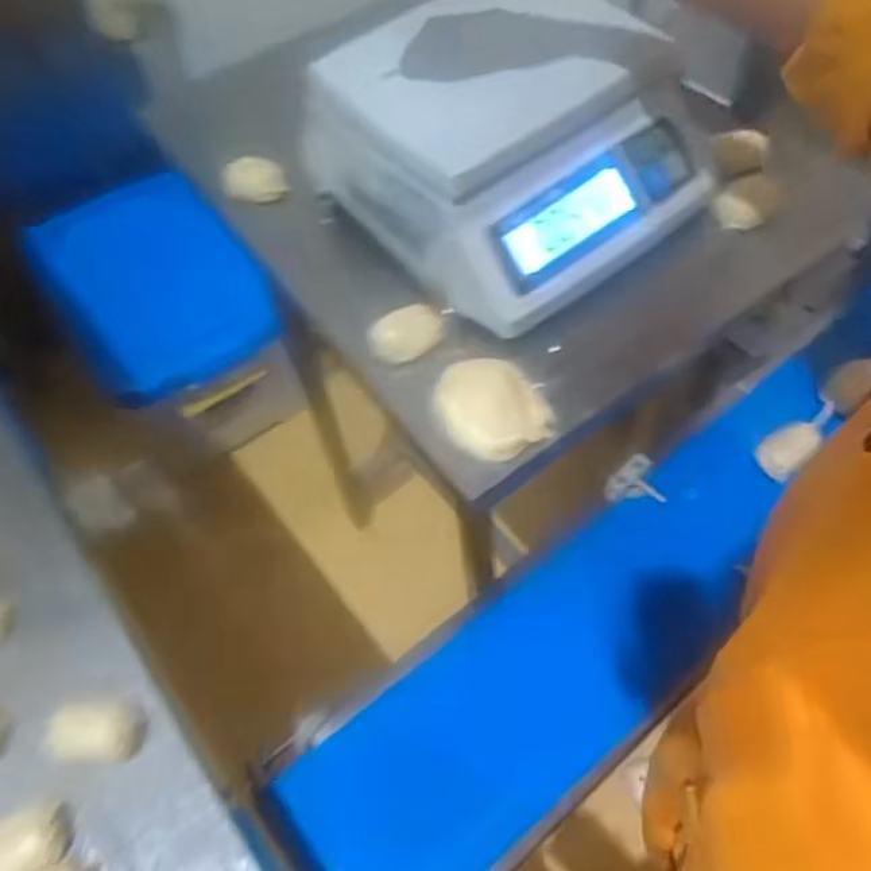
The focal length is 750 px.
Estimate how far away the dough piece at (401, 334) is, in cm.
58.9
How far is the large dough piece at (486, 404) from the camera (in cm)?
54.8
